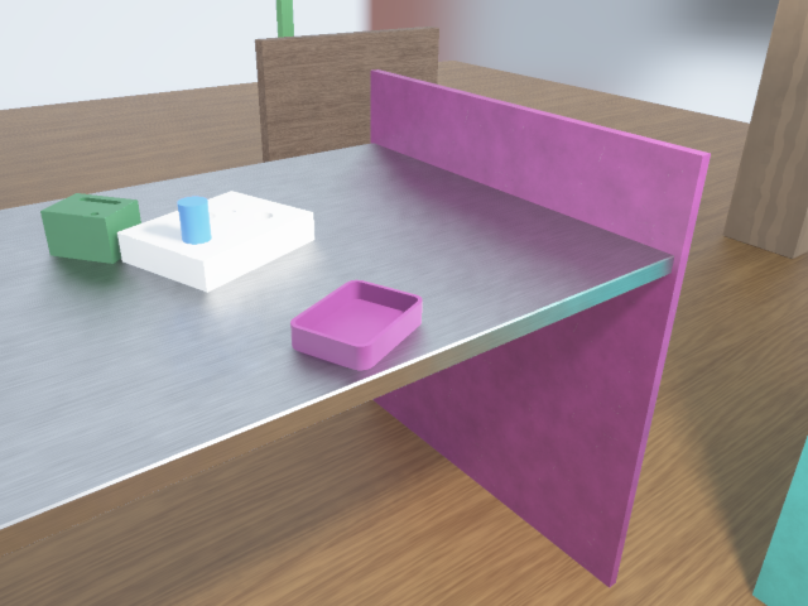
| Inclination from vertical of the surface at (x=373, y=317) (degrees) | 90 |
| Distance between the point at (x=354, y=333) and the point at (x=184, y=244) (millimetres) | 289 |
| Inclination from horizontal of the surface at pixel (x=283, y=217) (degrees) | 1 |
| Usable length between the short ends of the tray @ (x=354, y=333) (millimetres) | 131 |
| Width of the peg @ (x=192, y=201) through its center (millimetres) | 39 |
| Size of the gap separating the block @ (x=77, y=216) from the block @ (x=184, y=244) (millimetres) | 8 |
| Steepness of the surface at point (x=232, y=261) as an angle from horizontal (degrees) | 90 |
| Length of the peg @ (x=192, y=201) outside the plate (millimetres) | 54 |
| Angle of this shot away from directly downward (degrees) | 63 |
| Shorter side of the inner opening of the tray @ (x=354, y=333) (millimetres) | 95 |
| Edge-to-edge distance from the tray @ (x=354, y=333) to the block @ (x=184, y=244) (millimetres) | 167 |
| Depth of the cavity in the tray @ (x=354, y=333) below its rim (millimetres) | 25 |
